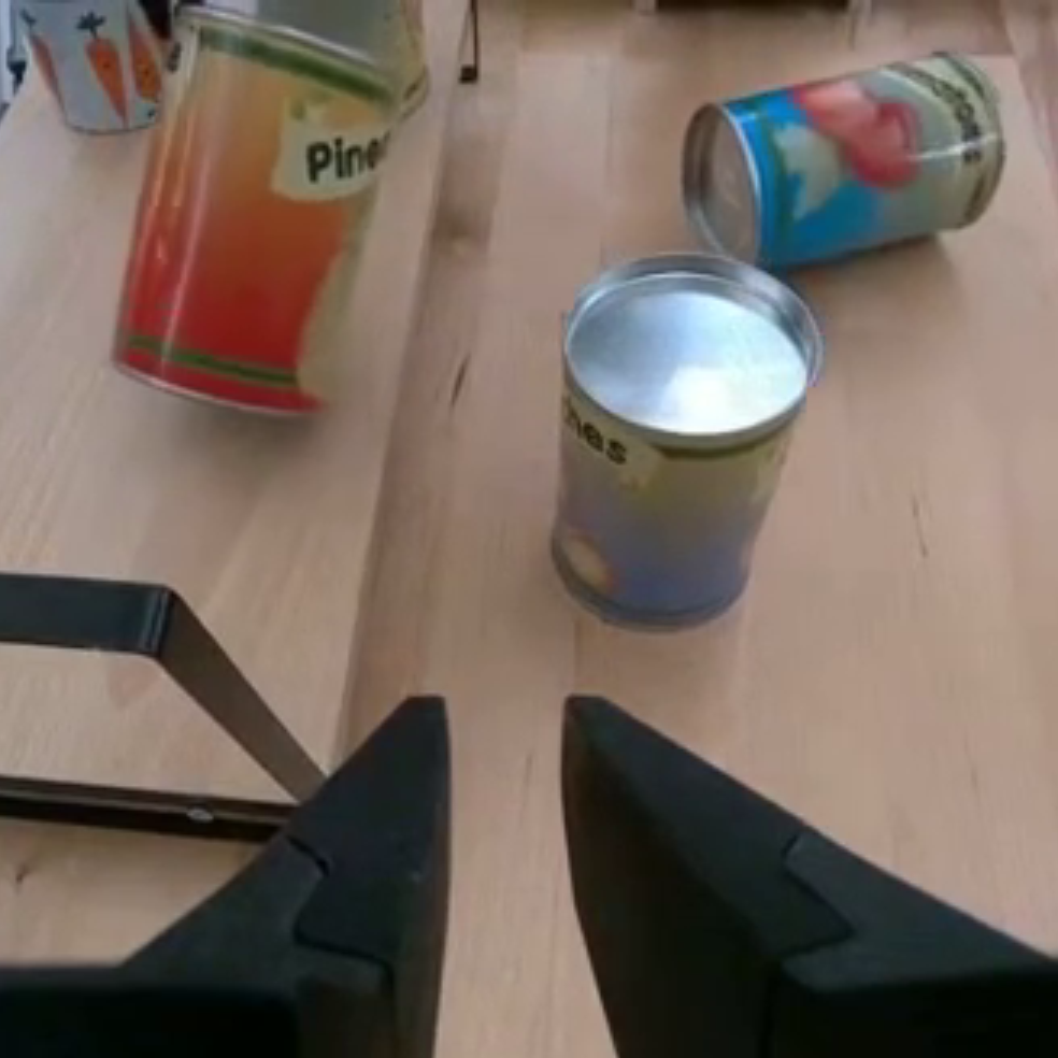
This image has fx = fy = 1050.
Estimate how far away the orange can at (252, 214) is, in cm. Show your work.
Real size ≈ 6.1 cm
Edges: (143, 187), (359, 241)
Size in pixels = √((359 − 143)² + (241 − 187)²) = 223 px
Distance from the camera = focal length × real size ÷ size in pixels = 1050 × 6.1 ÷ 223 = 28.7 cm
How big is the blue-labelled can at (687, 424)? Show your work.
Real size ≈ 11.5 cm
Edges: (676, 628), (697, 255)
Size in pixels = √((697 − 676)² + (628 − 255)²) = 374 px
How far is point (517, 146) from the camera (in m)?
0.49
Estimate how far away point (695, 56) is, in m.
0.52
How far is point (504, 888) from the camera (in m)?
0.30
